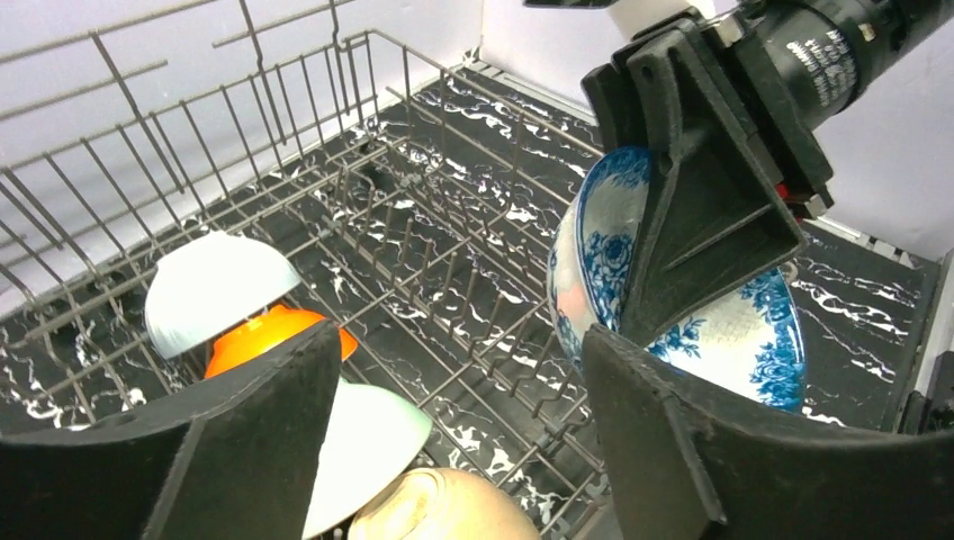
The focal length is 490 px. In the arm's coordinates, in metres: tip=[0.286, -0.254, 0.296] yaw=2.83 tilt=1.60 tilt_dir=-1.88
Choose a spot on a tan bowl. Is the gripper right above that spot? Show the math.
Tan bowl: at (439, 503)
Where the gripper would land: (450, 489)
Error right in the picture ≈ -0.006 m
Error up in the picture ≈ -0.008 m
Picture right, in the arm's axes = (cos(yaw), sin(yaw)) = (cos(2.83), sin(2.83)) = (-0.952, 0.307)
Picture up, in the arm's axes = (-sin(yaw), cos(yaw)) = (-0.307, -0.952)
Move = error right × picture right + error up × picture up = -0.006 × (-0.952, 0.307) + (-0.008) × (-0.307, -0.952) = (0.008, 0.006) m
Goal = tip + move = (0.286, -0.254) + (0.008, 0.006) = (0.294, -0.248) m
Distance to move = √(0.008² + 0.006²) = 0.010 m
Lined up (within 0.02 m)? 0.010 < 0.02, so yes
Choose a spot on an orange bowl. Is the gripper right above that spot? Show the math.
Orange bowl: at (263, 332)
Where the gripper would land: (450, 489)
Error right in the picture ≈ -0.134 m
Error up in the picture ≈ 0.108 m
Picture right, in the arm's axes = (cos(yaw), sin(yaw)) = (cos(2.83), sin(2.83)) = (-0.952, 0.307)
Picture up, in the arm's axes = (-sin(yaw), cos(yaw)) = (-0.307, -0.952)
Move = error right × picture right + error up × picture up = -0.134 × (-0.952, 0.307) + 0.108 × (-0.307, -0.952) = (0.094, -0.144) m
Goal = tip + move = (0.286, -0.254) + (0.094, -0.144) = (0.380, -0.398) m
Distance to move = √(0.094² + (-0.144)²) = 0.172 m
Lined up (within 0.02 m)? 0.172 ≥ 0.02, so no
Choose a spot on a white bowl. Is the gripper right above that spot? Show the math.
White bowl: at (226, 275)
Where the gripper would land: (450, 489)
Error right in the picture ≈ -0.169 m
Error up in the picture ≈ 0.149 m
Picture right, in the arm's axes = (cos(yaw), sin(yaw)) = (cos(2.83), sin(2.83)) = (-0.952, 0.307)
Picture up, in the arm's axes = (-sin(yaw), cos(yaw)) = (-0.307, -0.952)
Move = error right × picture right + error up × picture up = -0.169 × (-0.952, 0.307) + 0.149 × (-0.307, -0.952) = (0.115, -0.194) m
Goal = tip + move = (0.286, -0.254) + (0.115, -0.194) = (0.401, -0.448) m
Distance to move = √(0.115² + (-0.194)²) = 0.226 m
Lined up (within 0.02 m)? 0.226 ≥ 0.02, so no
